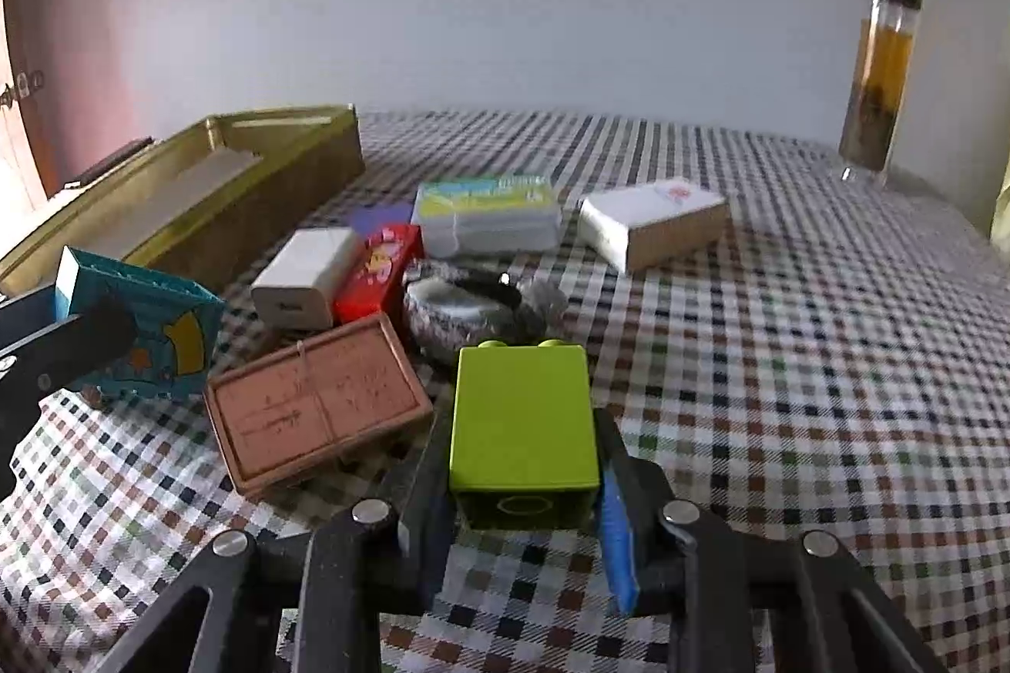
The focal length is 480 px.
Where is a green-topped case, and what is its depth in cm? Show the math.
Position in the image: (489, 209)
Opposite edges: (411, 221), (560, 211)
Span in the image = √((560 - 411)² + (221 - 211)²) = 149 px
Actual span ≈ 7.7 cm
Distance from the camera = focal length · actual span / span in the image = 480 · 7.7 / 149 = 24.8 cm
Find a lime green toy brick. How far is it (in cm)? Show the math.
Position in the image: (521, 424)
Opposite edges: (451, 437), (596, 433)
Span in the image = √((596 - 451)² + (437 - 433)²) = 145 px
Actual span ≈ 3.1 cm
Distance from the camera = focal length · actual span / span in the image = 480 · 3.1 / 145 = 10.3 cm
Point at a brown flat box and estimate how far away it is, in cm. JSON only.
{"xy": [316, 401], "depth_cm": 14.2}
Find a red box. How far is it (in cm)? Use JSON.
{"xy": [381, 270], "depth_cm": 18.8}
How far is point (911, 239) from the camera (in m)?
0.28
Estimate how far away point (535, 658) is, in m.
0.10
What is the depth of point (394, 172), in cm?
35.4
